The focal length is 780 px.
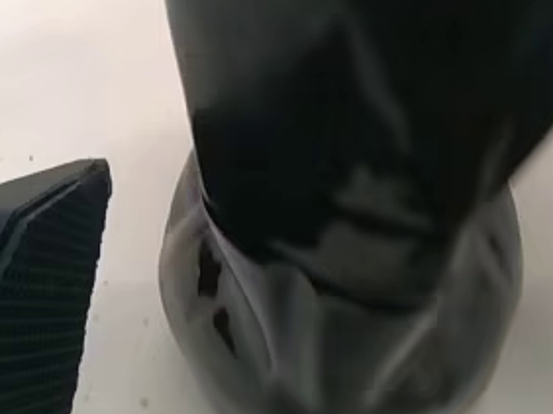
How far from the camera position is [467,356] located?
0.344ft

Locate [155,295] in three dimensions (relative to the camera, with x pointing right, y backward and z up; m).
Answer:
(-0.018, -0.116, -0.013)

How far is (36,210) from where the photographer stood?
0.267ft

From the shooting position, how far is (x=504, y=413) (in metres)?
0.106

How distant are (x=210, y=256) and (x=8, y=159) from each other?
5.8 cm

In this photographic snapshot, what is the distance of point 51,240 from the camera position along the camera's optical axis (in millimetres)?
84

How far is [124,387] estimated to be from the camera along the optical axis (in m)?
0.107

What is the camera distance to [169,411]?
10.7 cm

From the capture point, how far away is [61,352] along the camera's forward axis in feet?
0.282

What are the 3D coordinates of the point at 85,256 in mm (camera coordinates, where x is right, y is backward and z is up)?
(-22, -93, -6)

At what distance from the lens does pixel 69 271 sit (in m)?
0.089

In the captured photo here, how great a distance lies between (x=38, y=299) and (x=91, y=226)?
0.016 metres

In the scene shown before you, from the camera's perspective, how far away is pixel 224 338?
10.4 centimetres

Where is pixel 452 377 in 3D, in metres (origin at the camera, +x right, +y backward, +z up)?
(0.023, -0.105, -0.022)
